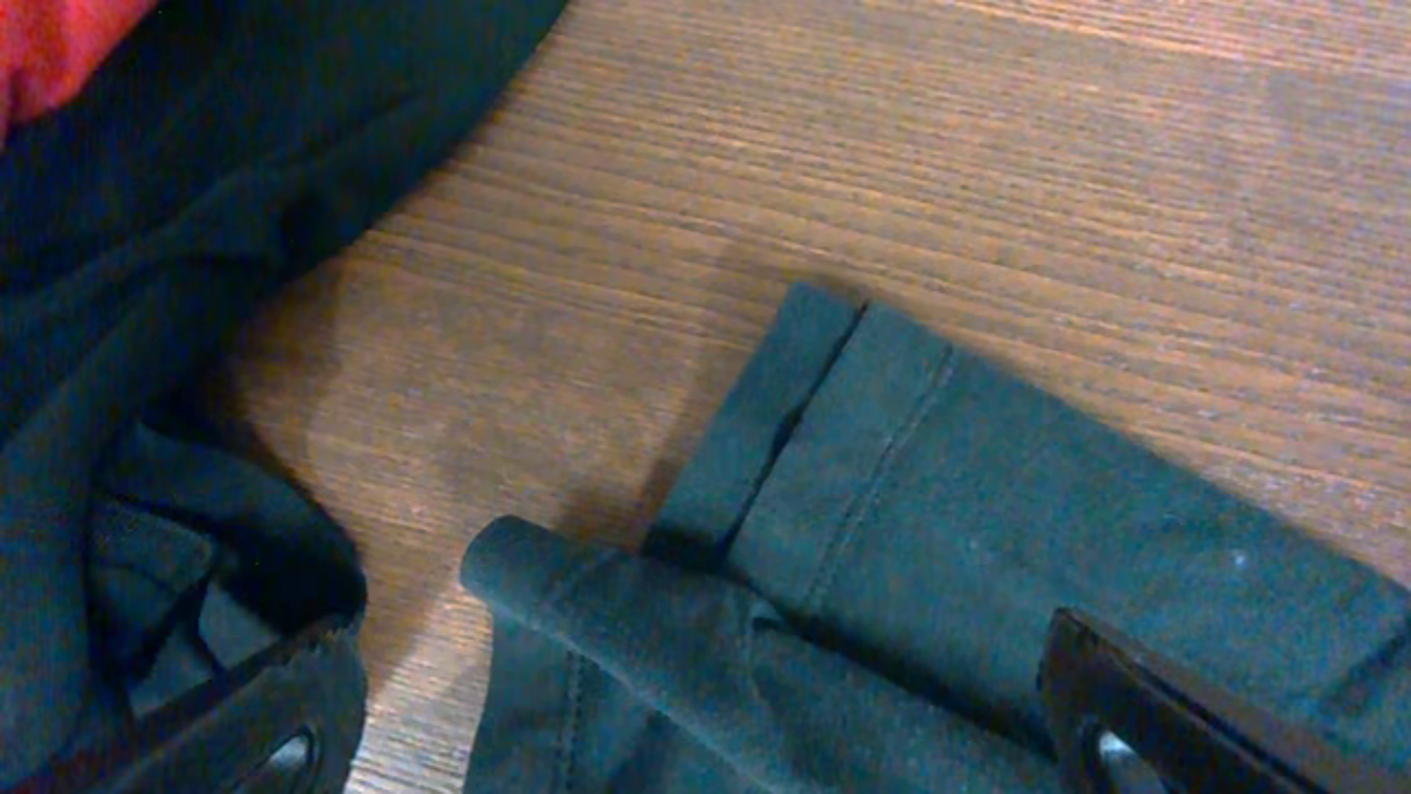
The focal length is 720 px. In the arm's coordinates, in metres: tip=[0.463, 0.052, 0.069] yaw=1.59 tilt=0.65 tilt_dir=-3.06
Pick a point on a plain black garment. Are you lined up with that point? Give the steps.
Plain black garment: at (796, 653)
Spot straight below the gripper: (716, 609)
Error right in the image ≈ 0.017 m
Error up in the image ≈ -0.009 m
Image right, in the arm's axes = (cos(yaw), sin(yaw)) = (cos(1.59), sin(1.59)) = (-0.019, 1.000)
Image up, in the arm's axes = (-sin(yaw), cos(yaw)) = (-1.000, -0.019)
Move = error right · image right + error up · image up = 0.017 · (-0.019, 1.000) + (-0.009) · (-1.000, -0.019) = (0.009, 0.017) m
New position = tip + move = (0.463, 0.052) + (0.009, 0.017) = (0.472, 0.069) m
Distance to move = √(0.009² + 0.017²) = 0.019 m
Lined up (within 0.02 m)? 0.019 < 0.02, so yes
